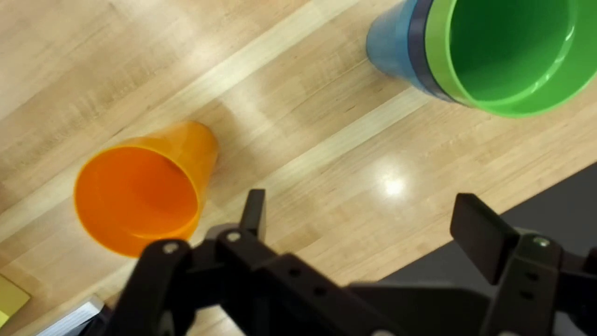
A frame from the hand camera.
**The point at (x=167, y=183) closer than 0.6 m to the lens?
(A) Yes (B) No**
A

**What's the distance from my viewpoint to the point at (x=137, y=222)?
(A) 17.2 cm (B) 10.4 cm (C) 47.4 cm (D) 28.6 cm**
D

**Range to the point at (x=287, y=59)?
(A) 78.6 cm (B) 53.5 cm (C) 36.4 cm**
C

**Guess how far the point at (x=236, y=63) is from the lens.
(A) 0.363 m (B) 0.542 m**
A

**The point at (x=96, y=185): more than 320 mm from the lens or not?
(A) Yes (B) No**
B

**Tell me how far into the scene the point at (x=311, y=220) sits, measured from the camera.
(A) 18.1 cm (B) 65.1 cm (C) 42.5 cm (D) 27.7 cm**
C

